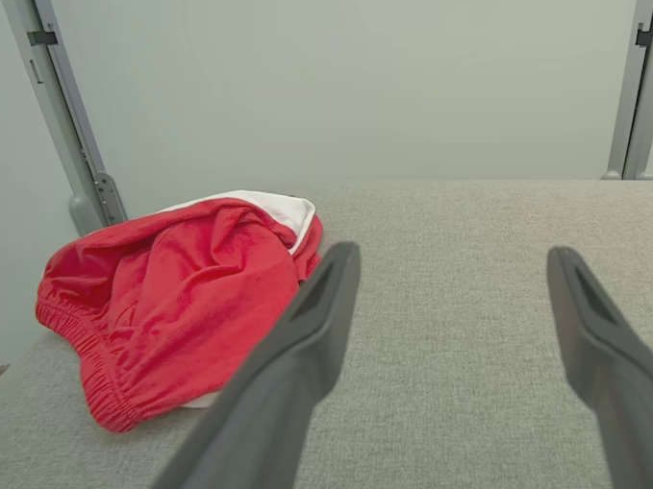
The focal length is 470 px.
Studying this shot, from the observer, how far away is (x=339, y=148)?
34.93 inches

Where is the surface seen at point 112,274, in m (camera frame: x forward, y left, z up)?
(0.374, 0.148, -0.021)

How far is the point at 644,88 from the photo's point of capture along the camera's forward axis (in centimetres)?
71.5

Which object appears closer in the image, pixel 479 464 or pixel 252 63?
pixel 479 464

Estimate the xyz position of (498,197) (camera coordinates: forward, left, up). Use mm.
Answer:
(446, -170, 47)

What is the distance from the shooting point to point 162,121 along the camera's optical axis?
36.64 inches

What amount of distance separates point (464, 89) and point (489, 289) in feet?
1.88

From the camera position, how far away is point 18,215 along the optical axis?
77.3cm

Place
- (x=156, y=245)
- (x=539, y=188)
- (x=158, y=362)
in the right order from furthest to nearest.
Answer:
1. (x=539, y=188)
2. (x=156, y=245)
3. (x=158, y=362)

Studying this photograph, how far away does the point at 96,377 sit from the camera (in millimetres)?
273

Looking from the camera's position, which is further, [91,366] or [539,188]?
[539,188]

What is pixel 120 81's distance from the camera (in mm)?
908

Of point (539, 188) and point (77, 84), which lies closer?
point (539, 188)

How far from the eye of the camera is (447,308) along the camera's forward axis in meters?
0.31

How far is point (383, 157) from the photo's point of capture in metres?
0.88

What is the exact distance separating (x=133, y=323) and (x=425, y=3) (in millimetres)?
667

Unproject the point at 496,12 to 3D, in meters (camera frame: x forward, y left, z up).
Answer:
(0.716, -0.271, 0.381)

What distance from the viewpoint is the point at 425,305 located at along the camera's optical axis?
1.035 ft

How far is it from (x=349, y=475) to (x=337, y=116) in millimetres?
716

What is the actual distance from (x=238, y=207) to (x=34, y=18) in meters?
0.76

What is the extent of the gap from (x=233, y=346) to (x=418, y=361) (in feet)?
0.35

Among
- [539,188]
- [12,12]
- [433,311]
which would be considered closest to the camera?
[433,311]

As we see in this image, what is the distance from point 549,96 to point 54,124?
0.81 metres
